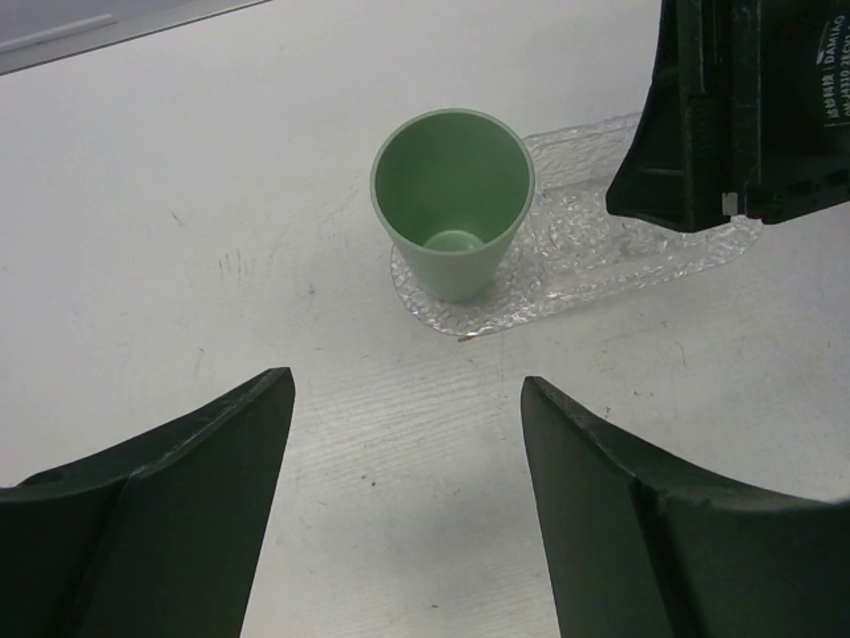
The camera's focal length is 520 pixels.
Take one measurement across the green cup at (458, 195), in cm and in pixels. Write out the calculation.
Actual size ~ 8.8 cm
Edge pixels: (393, 244), (525, 147)
Size in the image = sqrt((525 - 393)**2 + (244 - 147)**2) = 164 px
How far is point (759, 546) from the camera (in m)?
0.046
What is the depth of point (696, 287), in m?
0.387
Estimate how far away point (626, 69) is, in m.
0.434
